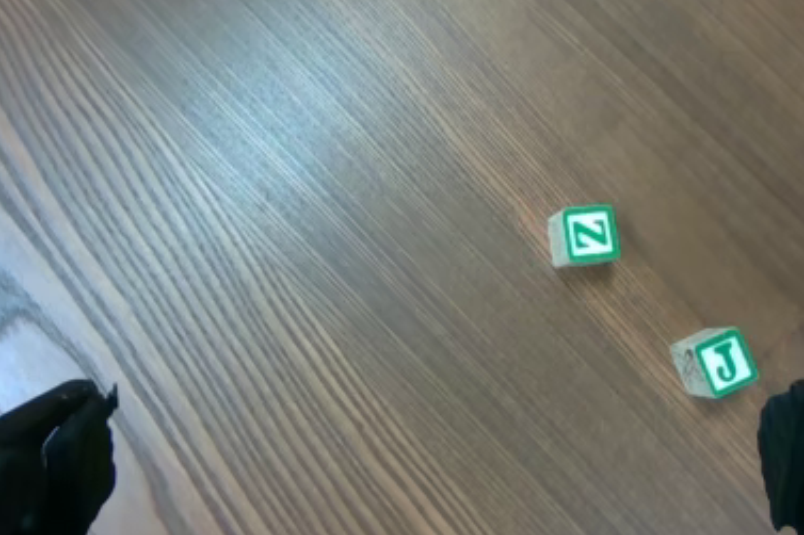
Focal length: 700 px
What forward distance along the approach axis separates the fingertips from the green-faced wooden cube at (x=713, y=357)? Use a full sentence. Answer: Only counting the approach direction, the green-faced wooden cube at (x=713, y=357) is forward of the fingertip plane by 22.3 cm.
right of the claw: the green-faced wooden cube at (x=713, y=357)? Reply YES or NO. Answer: YES
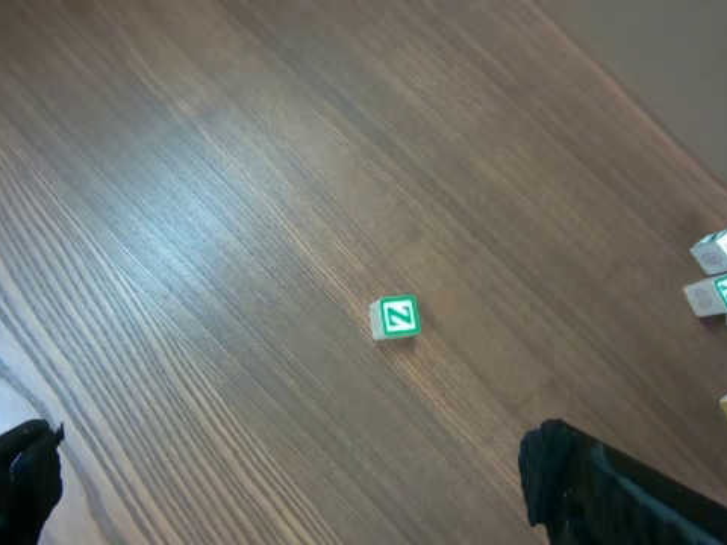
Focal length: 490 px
What forward distance along the approach axis separates the fingertips from the green-faced wooden cube at (x=396, y=318)? Use a full sentence. Answer: Only counting the approach direction, the green-faced wooden cube at (x=396, y=318) is forward of the fingertip plane by 25.8 cm.
right of the claw: the green-faced wooden cube at (x=396, y=318)? Reply YES or NO. Answer: YES
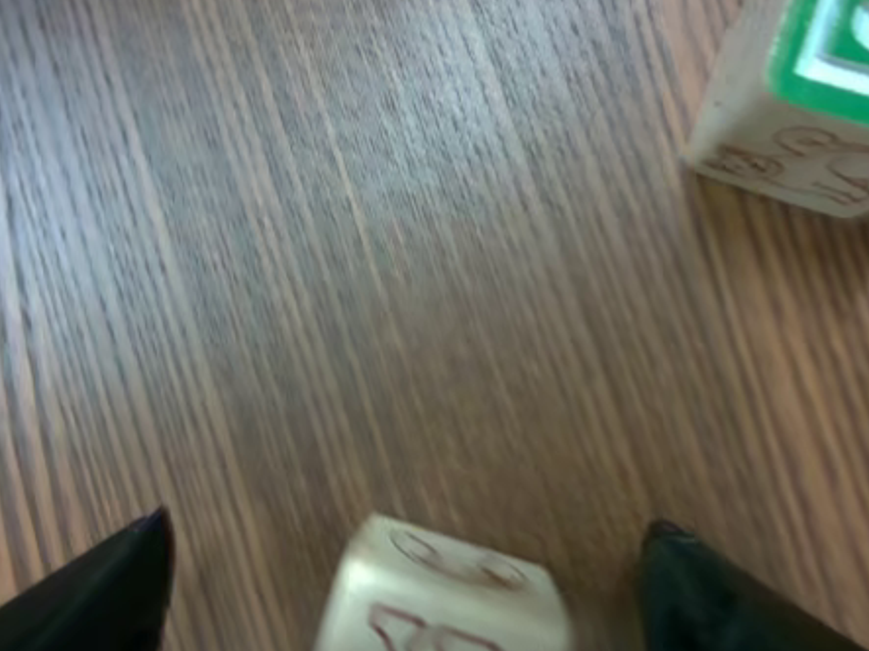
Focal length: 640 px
What forward distance along the approach axis separates the fingertips from the green-faced wooden cube? Use a full sentence. Answer: Only counting the approach direction, the green-faced wooden cube is forward of the fingertip plane by 1.3 cm.
right of the claw: the green-faced wooden cube? Reply YES or NO. Answer: YES
